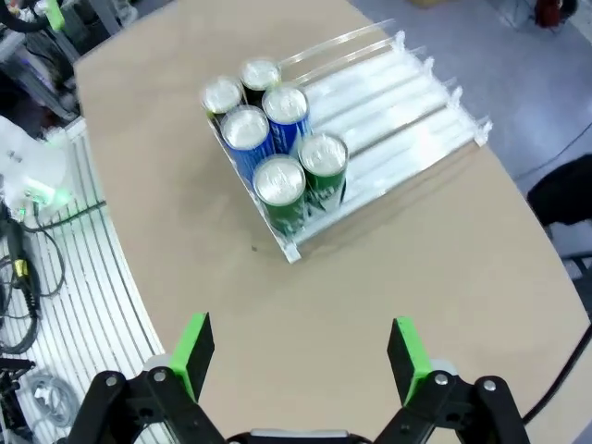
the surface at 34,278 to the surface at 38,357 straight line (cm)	19
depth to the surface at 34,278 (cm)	60
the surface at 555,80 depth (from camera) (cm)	154
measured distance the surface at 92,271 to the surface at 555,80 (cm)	257
